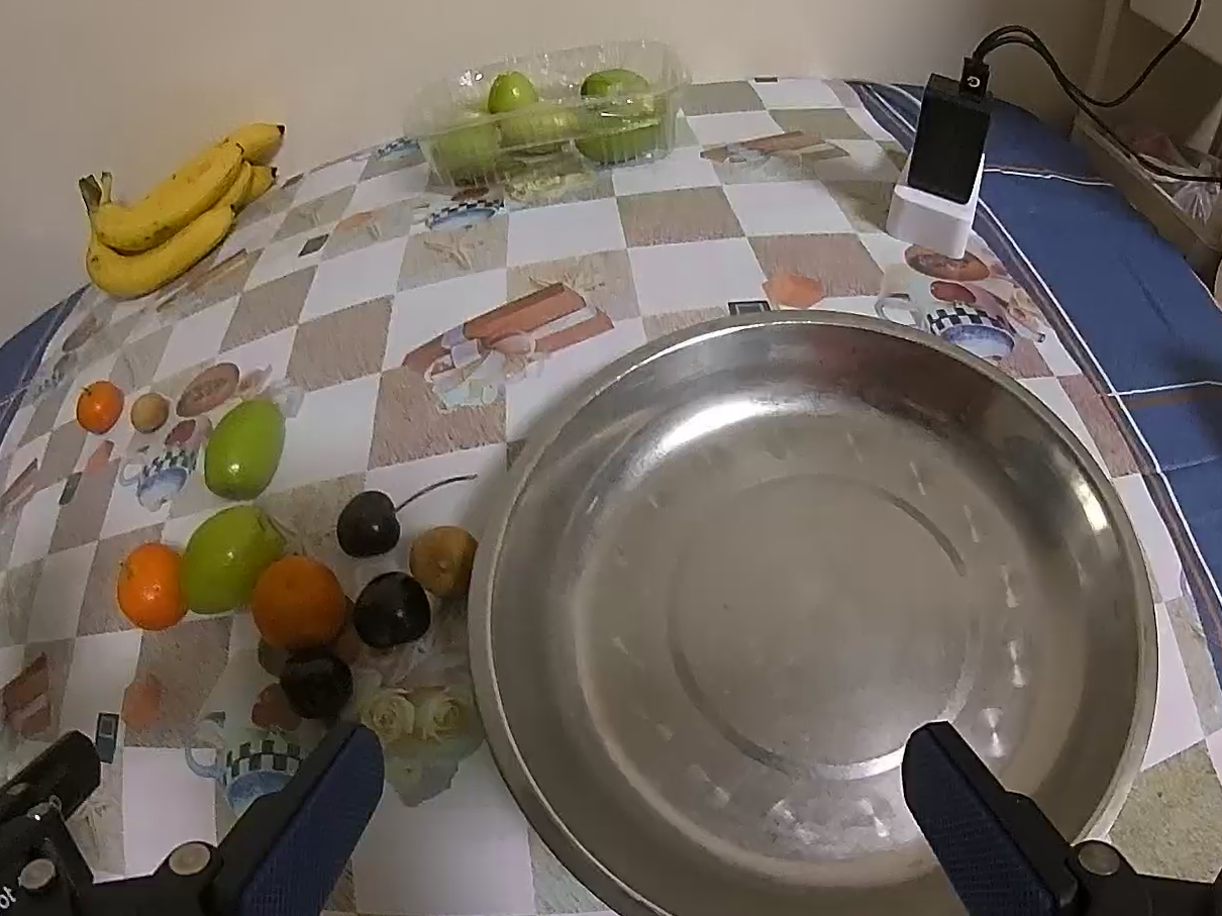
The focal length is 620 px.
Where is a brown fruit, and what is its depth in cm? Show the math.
Location: (442, 561)
Edges: (432, 594), (448, 525)
Size in pixels = √((448 − 432)² + (594 − 525)²) = 71 px
Physical size ≈ 2.5 cm
Distance from the camera = focal length × physical size ÷ size in pixels = 620 × 2.5 ÷ 71 = 21.8 cm
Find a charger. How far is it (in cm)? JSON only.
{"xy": [942, 160], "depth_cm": 25.7}
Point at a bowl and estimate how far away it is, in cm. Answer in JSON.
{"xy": [814, 564], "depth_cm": 21.8}
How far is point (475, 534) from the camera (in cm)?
23.8
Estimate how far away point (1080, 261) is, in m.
0.292
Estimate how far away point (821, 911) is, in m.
0.154
